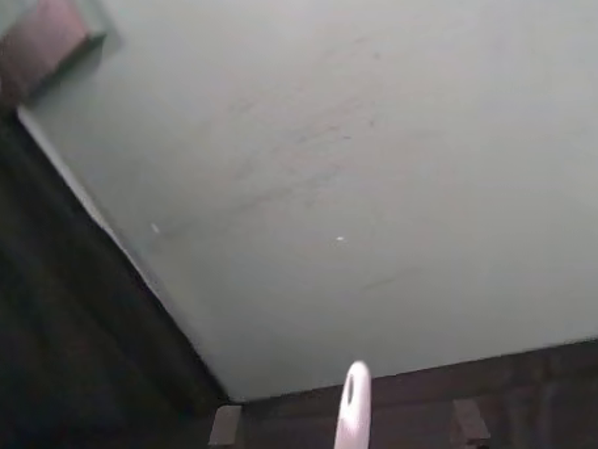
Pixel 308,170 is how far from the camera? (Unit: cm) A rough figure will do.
76 centimeters
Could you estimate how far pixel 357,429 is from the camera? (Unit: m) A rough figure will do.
0.18 meters
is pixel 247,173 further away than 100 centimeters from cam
No
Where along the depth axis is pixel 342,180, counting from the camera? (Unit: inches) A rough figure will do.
29 inches
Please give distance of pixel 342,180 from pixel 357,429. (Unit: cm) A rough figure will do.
58 centimeters
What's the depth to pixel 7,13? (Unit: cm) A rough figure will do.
83 centimeters
